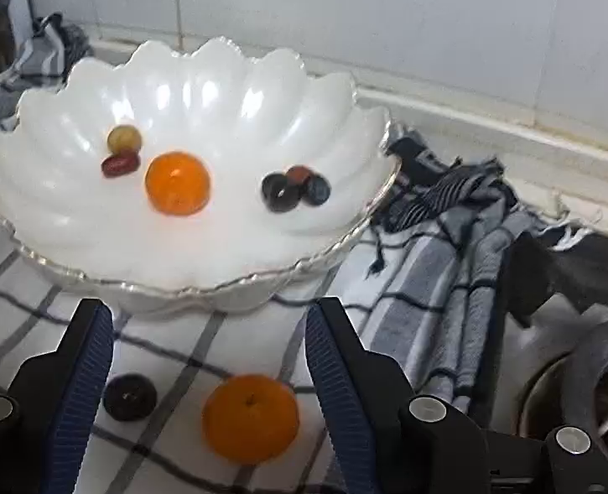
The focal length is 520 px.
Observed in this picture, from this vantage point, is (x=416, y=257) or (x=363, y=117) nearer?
(x=416, y=257)

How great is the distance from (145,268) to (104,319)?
21.4 cm

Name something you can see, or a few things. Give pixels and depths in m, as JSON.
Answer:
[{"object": "loose orange", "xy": [250, 418], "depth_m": 0.227}, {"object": "dark fruit", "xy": [128, 397], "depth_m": 0.241}]

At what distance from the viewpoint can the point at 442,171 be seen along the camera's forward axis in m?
0.392

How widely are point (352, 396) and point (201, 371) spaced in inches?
8.04

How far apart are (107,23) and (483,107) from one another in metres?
0.382

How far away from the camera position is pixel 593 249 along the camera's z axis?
35.5 cm

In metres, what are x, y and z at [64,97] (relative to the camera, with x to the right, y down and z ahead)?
(-0.192, -0.118, 0.371)

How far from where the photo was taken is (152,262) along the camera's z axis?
12.74 inches

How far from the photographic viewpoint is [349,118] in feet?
1.258

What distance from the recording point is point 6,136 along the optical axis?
1.048 ft

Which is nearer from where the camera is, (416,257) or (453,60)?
(416,257)

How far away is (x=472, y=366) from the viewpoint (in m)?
0.243

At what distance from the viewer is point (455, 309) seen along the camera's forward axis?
27.6cm

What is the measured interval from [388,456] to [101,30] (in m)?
0.533

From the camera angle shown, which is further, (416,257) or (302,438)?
(416,257)

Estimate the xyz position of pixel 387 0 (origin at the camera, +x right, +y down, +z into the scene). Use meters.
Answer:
(0.072, -0.192, 0.376)

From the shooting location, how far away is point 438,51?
39.3cm
